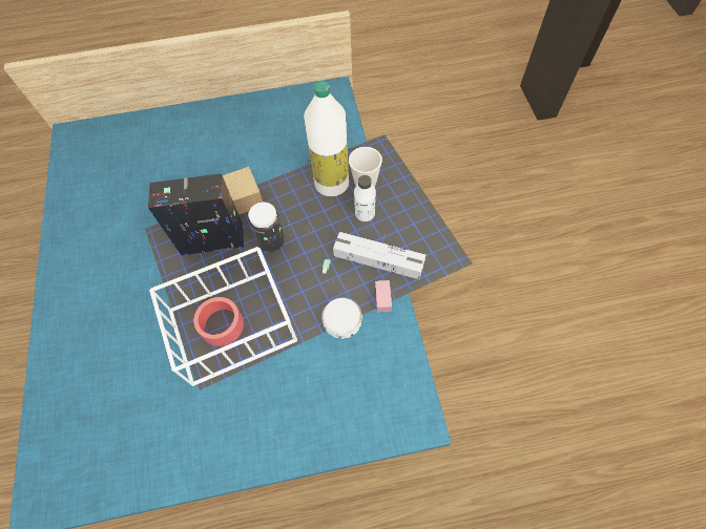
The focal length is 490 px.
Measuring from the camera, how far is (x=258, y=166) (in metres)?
1.286

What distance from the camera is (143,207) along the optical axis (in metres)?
1.235

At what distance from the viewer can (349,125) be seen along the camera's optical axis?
52.88 inches

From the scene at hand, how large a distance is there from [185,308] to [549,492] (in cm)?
142.9

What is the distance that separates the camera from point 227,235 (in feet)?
3.675

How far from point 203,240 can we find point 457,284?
1278 millimetres

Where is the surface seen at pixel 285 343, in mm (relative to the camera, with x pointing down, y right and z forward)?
(169, -145, 1052)

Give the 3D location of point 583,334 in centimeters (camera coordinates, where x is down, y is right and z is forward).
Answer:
(28.3, 93.4, 200.5)

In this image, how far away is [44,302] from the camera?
3.677 feet

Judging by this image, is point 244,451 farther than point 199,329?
No

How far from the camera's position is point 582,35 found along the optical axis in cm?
209.8

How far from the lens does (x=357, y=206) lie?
115.3 cm

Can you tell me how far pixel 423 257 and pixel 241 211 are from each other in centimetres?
45.9

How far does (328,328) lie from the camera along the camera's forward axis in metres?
1.040

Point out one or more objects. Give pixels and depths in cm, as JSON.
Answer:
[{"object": "cup", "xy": [365, 164], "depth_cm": 123.8}, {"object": "jar", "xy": [266, 227], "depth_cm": 107.4}, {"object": "bottle", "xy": [365, 198], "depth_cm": 111.7}]

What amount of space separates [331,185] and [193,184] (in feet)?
1.080

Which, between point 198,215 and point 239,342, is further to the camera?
point 198,215

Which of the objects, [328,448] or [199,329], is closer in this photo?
[328,448]
